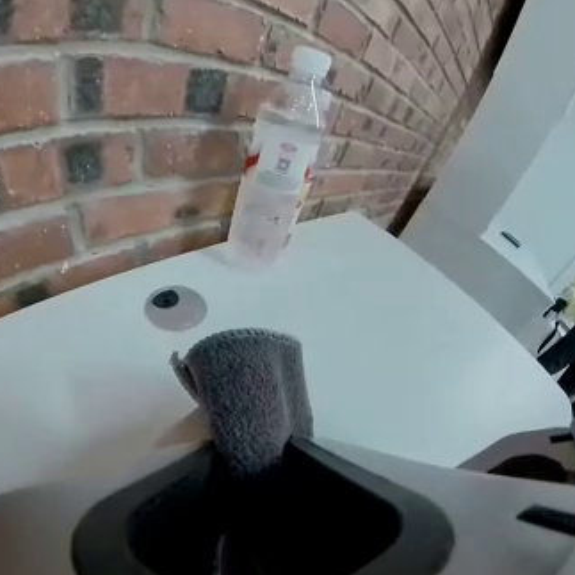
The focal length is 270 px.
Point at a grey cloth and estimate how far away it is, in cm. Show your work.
Location: (242, 374)
Edge pixels: (225, 332), (283, 448)
Apparent size = sqrt((283 - 225)^2 + (448 - 332)^2) = 130 px
Real size ≈ 4.7 cm
Distance from the camera = focal length * real size / apparent size = 270 * 4.7 / 130 = 9.8 cm
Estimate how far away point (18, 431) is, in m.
0.143
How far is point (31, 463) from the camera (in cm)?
13.4
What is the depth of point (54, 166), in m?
0.163
